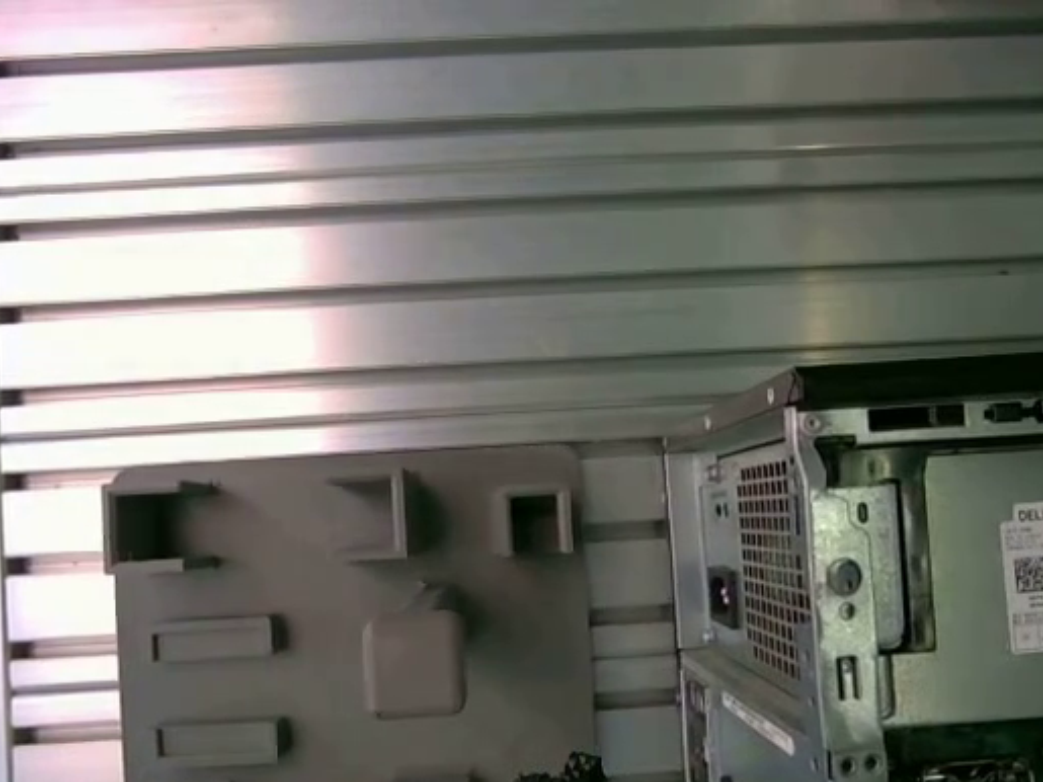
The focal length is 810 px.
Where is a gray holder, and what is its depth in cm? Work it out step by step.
Position in the image: (312, 699)
Endpoints: (119, 699), (590, 664)
Span in the image = sqrt((590 - 119)^2 + (699 - 664)^2) = 472 px
Real span: about 21.8 cm
Depth = focal length * real span / span in the image = 810 * 21.8 / 472 = 37.4 cm
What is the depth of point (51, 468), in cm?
38.0
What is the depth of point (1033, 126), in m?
0.39
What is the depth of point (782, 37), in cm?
39.0
